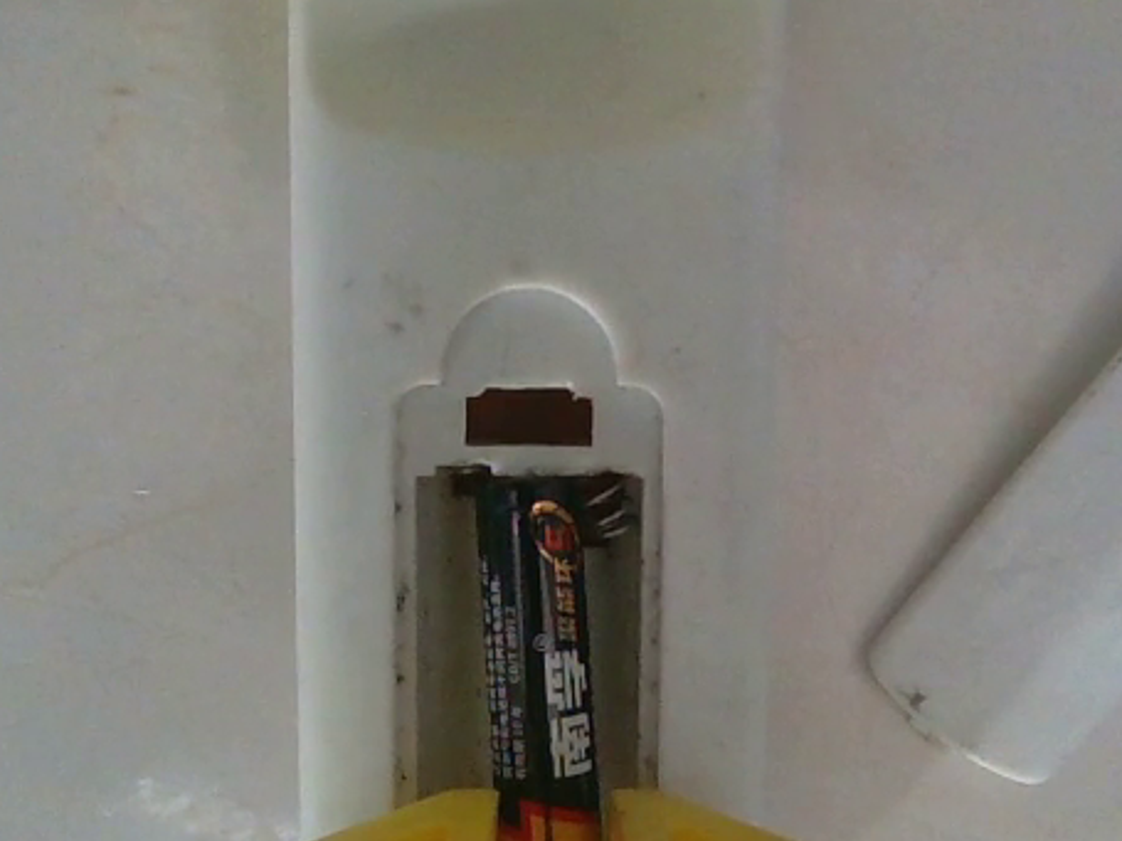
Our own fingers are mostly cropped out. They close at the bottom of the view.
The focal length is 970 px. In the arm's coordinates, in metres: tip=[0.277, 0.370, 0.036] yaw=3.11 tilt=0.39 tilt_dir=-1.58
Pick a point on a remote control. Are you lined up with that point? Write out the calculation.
Remote control: at (536, 270)
Spot straight below the gripper: (563, 837)
Error right in the image: about -0.003 m
Error up in the image: about 0.054 m
Image right, in the arm's axes = (cos(yaw), sin(yaw)) = (cos(3.11), sin(3.11)) = (-1.000, 0.032)
Image up, in the arm's axes = (-sin(yaw), cos(yaw)) = (-0.032, -1.000)
Move = error right * image right + error up * image up = -0.003 * (-1.000, 0.032) + 0.054 * (-0.032, -1.000) = (0.001, -0.054) m
Goal = tip + move = (0.277, 0.370) + (0.001, -0.054) = (0.278, 0.316) m
Distance to move = sqrt(0.001^2 + (-0.054)^2) = 0.054 m
Lined up (within 0.02 m)? 0.054 >= 0.02, so no
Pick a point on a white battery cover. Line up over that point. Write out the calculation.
White battery cover: at (1110, 546)
Spot straight below the gripper: (563, 837)
Error right in the image: about 0.060 m
Error up in the image: about 0.027 m
Image right, in the arm's axes = (cos(yaw), sin(yaw)) = (cos(3.11), sin(3.11)) = (-1.000, 0.032)
Image up, in the arm's axes = (-sin(yaw), cos(yaw)) = (-0.032, -1.000)
Move = error right * image right + error up * image up = 0.060 * (-1.000, 0.032) + 0.027 * (-0.032, -1.000) = (-0.061, -0.025) m
Goal = tip + move = (0.277, 0.370) + (-0.061, -0.025) = (0.216, 0.345) m
Distance to move = sqrt((-0.061)^2 + (-0.025)^2) = 0.066 m
Lined up before moving (within 0.02 m)? 0.066 >= 0.02, so no
